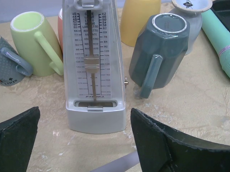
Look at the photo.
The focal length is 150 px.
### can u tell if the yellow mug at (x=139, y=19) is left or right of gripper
Right

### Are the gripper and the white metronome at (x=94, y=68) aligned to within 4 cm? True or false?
True

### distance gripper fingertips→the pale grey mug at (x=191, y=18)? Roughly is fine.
26 cm

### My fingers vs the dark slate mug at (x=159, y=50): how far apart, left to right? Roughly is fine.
Right by 10 cm

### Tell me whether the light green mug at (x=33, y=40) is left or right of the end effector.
Left

